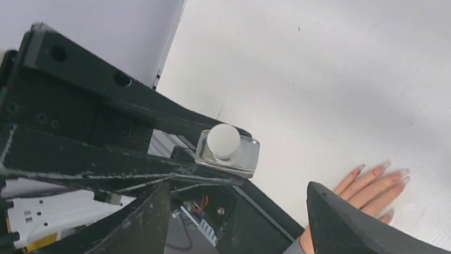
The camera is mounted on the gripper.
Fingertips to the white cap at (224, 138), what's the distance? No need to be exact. 0.03m
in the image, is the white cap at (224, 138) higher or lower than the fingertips higher
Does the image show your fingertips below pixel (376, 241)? no
